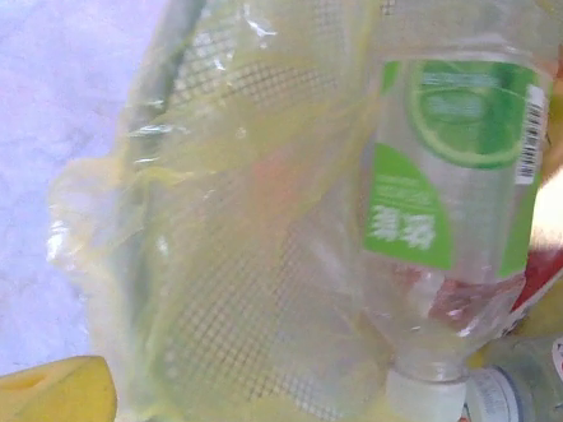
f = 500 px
**Question:** In which direction, right or left, would the white cap at pixel [428, 404] travel across the frame if it were brought toward the middle?
**Answer:** left

**Question:** Suppose a camera move to centre the bottle at pixel [468, 60] is too large. Which side of centre will the bottle at pixel [468, 60] end up on, left or right?
**Answer:** left

